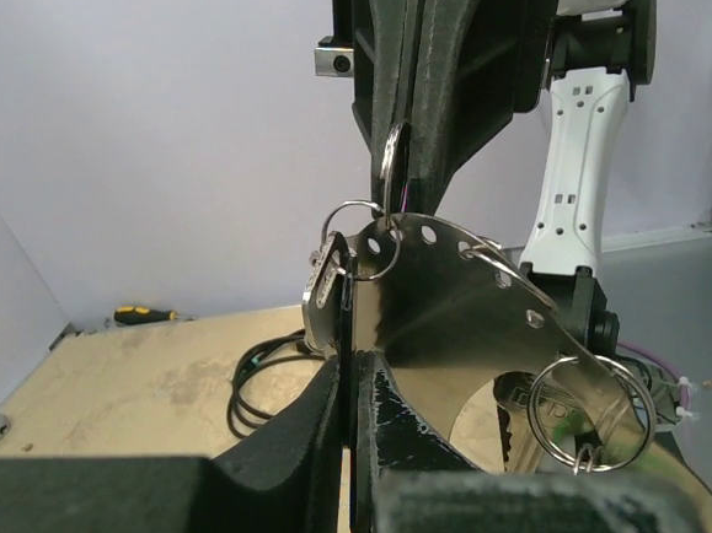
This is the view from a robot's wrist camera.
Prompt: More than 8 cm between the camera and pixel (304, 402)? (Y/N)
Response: Y

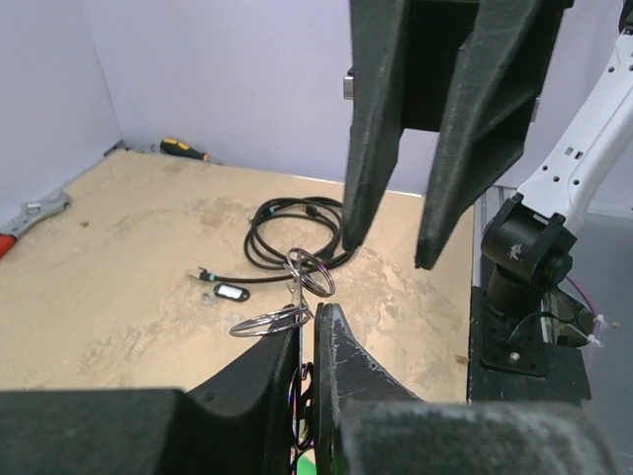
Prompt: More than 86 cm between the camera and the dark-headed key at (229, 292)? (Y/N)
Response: N

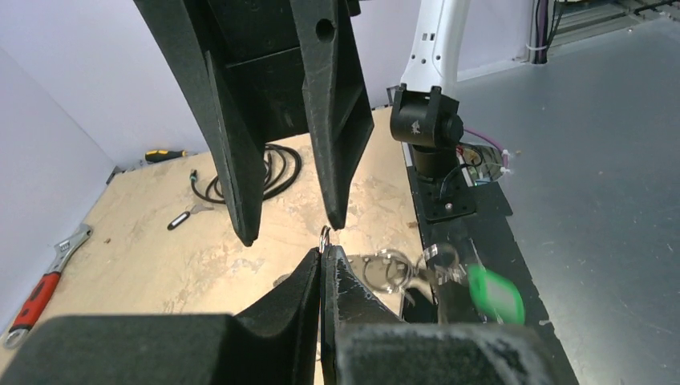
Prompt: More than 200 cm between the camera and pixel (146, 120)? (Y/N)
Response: N

